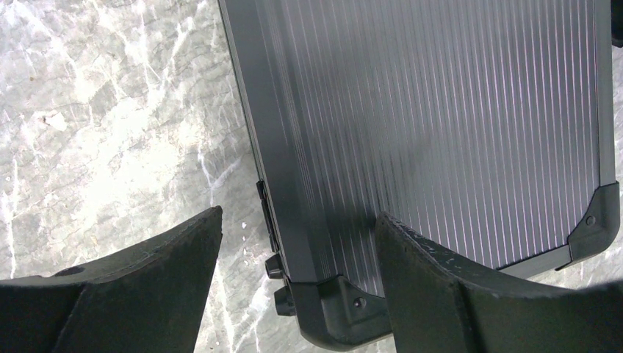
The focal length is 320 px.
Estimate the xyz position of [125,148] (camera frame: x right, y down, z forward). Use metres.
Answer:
(-0.123, -0.020, 0.209)

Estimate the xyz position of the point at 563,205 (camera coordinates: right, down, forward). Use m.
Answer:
(0.144, 0.015, 0.179)

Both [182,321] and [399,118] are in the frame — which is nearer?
[182,321]

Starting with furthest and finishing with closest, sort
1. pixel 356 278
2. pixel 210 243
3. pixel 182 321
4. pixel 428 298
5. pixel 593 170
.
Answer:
pixel 593 170, pixel 356 278, pixel 210 243, pixel 182 321, pixel 428 298

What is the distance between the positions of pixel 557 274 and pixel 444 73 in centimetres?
29.3

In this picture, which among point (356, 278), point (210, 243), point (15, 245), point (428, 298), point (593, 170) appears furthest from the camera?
point (15, 245)

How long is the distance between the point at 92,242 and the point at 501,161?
25.8 cm

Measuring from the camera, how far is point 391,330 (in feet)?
0.523

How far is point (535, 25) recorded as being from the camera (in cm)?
16.0

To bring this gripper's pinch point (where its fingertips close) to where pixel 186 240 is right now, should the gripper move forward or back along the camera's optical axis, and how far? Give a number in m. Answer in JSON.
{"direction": "back", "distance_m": 0.043}

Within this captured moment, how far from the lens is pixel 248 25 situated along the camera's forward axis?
124 mm

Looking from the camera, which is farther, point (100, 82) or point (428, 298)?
point (100, 82)

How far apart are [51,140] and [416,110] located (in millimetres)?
220

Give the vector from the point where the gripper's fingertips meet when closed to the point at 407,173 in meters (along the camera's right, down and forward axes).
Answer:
(0.053, -0.020, 0.004)

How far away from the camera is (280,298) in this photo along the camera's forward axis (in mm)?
165

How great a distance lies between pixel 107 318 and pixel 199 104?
0.174 m

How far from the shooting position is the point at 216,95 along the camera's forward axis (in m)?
0.219

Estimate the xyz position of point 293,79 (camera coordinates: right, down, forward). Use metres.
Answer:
(-0.007, -0.041, 0.132)

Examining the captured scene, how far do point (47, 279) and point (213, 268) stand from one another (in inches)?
2.91

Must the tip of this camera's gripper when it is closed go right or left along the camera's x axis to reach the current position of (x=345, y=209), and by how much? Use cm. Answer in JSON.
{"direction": "right", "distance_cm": 2.2}

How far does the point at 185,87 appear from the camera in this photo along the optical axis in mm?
213

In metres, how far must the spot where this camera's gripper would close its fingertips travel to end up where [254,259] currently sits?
0.108

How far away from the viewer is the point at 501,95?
16.2cm

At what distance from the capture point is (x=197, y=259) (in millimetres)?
117

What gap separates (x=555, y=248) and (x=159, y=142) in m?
0.254

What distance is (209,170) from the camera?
225mm
